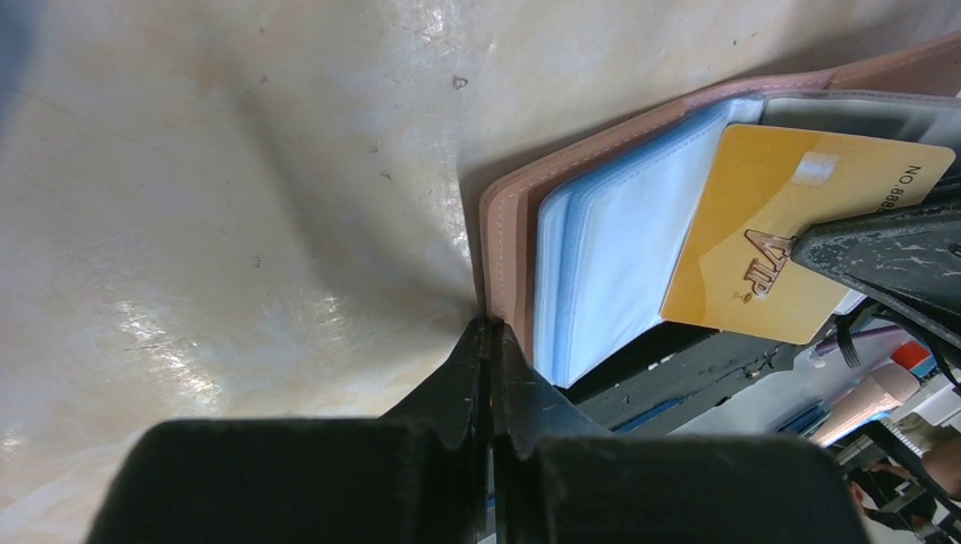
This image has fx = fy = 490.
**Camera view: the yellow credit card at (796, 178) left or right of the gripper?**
Right!

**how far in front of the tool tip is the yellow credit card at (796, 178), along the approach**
I'd say 1.1in.

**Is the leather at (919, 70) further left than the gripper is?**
no

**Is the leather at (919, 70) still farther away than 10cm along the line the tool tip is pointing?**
no

